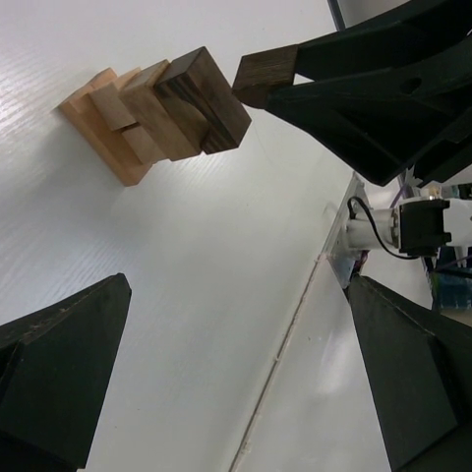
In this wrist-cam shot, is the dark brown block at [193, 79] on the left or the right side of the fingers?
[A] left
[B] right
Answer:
A
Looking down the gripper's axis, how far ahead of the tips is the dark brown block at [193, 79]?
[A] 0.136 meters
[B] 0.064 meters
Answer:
A
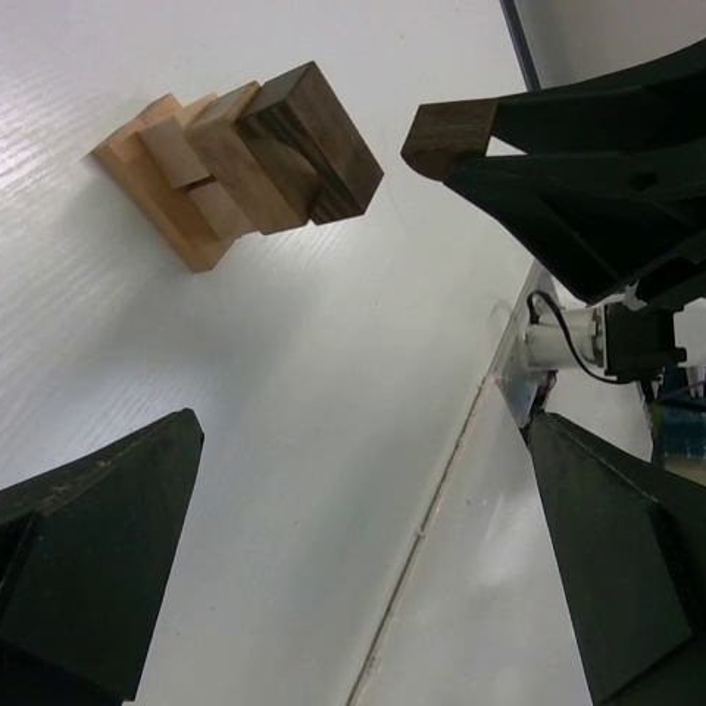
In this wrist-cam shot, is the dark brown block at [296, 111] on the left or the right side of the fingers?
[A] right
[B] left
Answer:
B
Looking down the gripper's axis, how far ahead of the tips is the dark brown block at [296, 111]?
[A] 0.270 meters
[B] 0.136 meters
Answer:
B
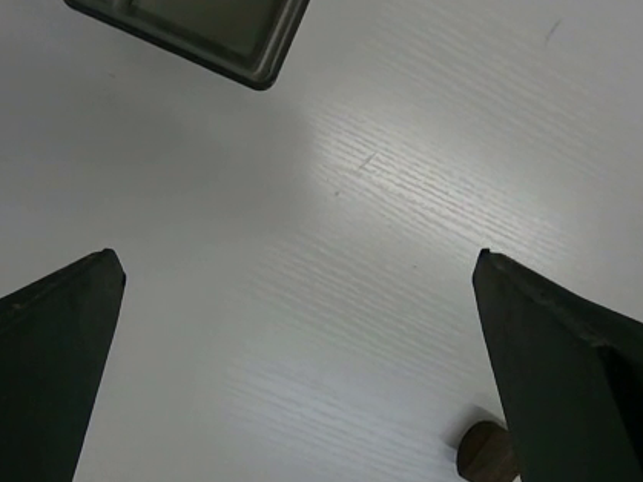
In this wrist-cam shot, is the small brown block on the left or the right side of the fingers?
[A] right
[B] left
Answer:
A
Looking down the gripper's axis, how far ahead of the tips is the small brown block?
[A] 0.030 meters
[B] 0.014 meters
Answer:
B
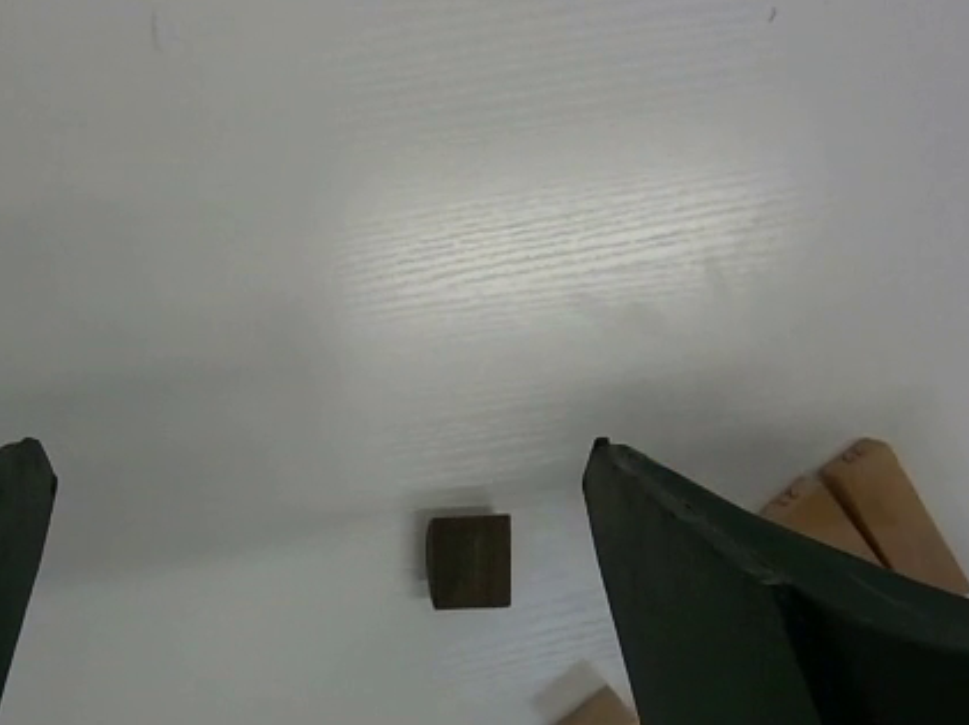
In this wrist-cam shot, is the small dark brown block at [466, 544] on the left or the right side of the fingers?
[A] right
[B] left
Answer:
A
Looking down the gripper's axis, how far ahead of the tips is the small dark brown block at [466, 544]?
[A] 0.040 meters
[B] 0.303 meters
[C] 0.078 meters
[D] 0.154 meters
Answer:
C
